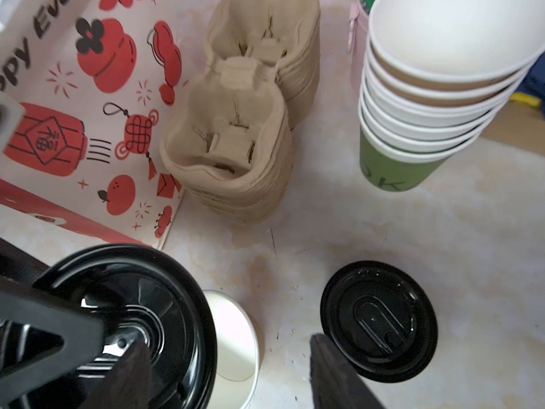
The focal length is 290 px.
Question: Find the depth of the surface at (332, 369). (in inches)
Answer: About 3.3 in.

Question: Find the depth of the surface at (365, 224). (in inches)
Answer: About 13.1 in.

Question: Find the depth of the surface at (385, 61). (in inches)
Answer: About 7.0 in.

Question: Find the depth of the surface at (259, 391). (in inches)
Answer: About 11.8 in.

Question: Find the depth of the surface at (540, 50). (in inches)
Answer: About 6.3 in.

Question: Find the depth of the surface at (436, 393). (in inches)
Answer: About 11.1 in.

